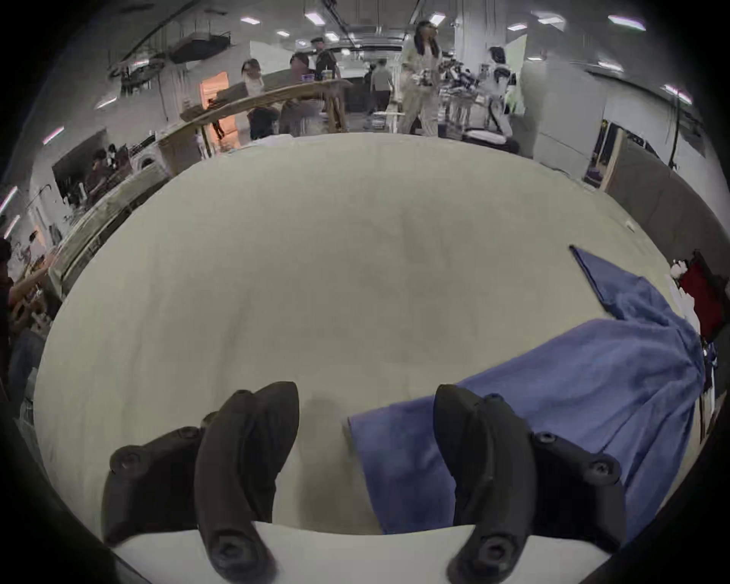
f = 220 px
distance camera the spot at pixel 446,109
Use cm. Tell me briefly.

The estimated depth of the spot at pixel 446,109 from the camera is 236.0 cm.

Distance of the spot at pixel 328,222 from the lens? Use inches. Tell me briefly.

Seen from the camera, the spot at pixel 328,222 lies at a depth of 8.8 in.

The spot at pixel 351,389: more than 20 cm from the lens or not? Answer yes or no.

no

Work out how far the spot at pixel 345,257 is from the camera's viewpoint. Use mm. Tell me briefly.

The camera sees the spot at pixel 345,257 at a depth of 186 mm.

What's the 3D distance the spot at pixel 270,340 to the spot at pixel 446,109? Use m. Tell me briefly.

From the spot at pixel 270,340 to the spot at pixel 446,109 it is 3.813 m.

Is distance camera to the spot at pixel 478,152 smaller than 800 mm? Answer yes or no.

yes

